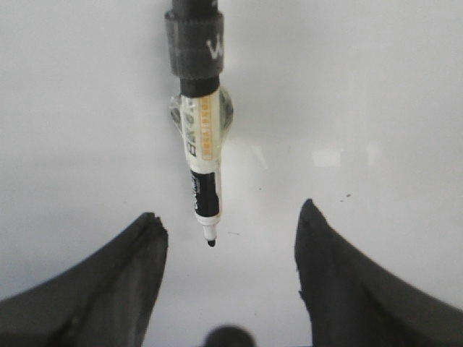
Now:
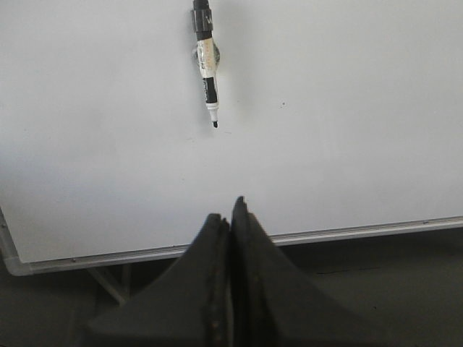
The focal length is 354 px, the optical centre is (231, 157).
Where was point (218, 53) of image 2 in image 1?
[229, 111]
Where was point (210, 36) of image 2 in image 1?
[214, 88]
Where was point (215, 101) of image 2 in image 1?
[215, 213]
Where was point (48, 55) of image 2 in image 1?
out of view
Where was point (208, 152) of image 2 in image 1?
[196, 259]
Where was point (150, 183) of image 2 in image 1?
hidden
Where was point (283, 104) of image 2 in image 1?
[347, 196]
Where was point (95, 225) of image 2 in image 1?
out of view
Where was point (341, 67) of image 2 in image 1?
out of view
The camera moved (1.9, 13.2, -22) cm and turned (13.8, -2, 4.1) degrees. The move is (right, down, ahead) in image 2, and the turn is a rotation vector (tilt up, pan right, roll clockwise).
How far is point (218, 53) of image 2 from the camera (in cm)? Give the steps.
In image 1: (229, 111)
Lens distortion: small
Without the rotation = (229, 111) rotated by (-13.8, 2, -4.1) degrees = (241, 196)
Parallax in y = 196 - 53 = 143 px
Pixels from centre = 196 - 157 = 39 px
Depth = (focal length * move down - pixels from centre * move ahead) / parallax = (354 * 13.2 - 39 * (-22)) / 143 = (4672.8 - (-858)) / 143 = 5530.8 / 143 = 38.7 cm
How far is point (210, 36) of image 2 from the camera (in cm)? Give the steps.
In image 1: (214, 88)
Lens distortion: small
Without the rotation = (214, 88) rotated by (-13.8, 2, -4.1) degrees = (225, 175)
Parallax in y = 175 - 36 = 139 px
Pixels from centre = 175 - 157 = 18 px
Depth = (focal length * move down - pixels from centre * move ahead) / parallax = (354 * 13.2 - 18 * (-22)) / 139 = (4672.8 - (-396)) / 139 = 5068.8 / 139 = 36.5 cm
